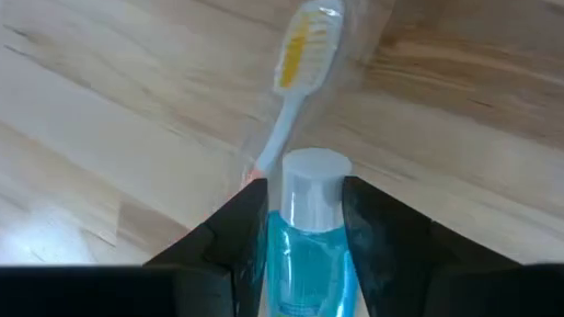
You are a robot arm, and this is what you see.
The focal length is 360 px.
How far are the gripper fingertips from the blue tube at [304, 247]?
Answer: 0.020m.
